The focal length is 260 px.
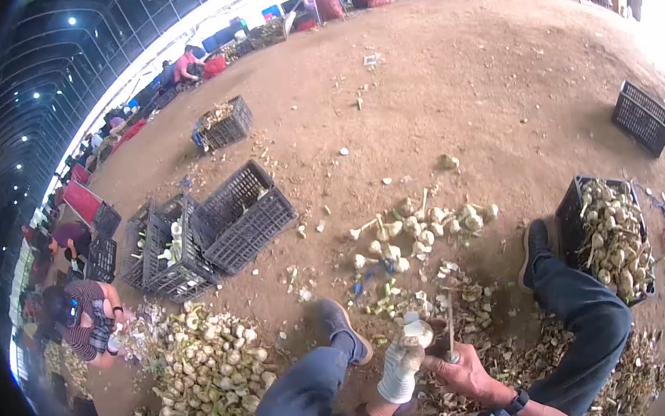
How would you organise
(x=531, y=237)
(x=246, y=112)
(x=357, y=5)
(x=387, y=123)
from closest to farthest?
(x=531, y=237) < (x=387, y=123) < (x=246, y=112) < (x=357, y=5)

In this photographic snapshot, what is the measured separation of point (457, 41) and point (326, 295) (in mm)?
2277

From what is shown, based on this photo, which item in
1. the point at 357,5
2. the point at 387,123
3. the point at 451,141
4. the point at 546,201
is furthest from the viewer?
the point at 357,5

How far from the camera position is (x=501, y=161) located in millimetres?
972

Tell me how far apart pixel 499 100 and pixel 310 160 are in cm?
119.2

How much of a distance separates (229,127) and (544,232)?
1.973m

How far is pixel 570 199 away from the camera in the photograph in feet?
1.959

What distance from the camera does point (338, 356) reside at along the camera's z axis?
584 mm

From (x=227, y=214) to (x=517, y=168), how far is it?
1438 mm

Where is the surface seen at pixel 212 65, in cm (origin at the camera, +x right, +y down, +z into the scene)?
(-231.5, -257.5, 383.3)

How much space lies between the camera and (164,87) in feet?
16.350

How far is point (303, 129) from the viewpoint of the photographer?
160.3 centimetres

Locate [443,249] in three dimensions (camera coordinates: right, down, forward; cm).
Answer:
(39.8, 15.4, 85.8)

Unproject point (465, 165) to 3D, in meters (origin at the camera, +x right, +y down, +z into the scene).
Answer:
(0.600, -0.190, 1.038)

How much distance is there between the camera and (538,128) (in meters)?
0.984

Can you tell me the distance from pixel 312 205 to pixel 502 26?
2.650m

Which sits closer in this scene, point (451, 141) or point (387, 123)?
point (451, 141)

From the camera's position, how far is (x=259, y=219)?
106.9 cm

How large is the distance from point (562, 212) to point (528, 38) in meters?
2.015

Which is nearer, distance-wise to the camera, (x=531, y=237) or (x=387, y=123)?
(x=531, y=237)

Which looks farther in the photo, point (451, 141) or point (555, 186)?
point (451, 141)

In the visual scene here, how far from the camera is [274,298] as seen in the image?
99.4 centimetres

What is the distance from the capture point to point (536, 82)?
45.41 inches
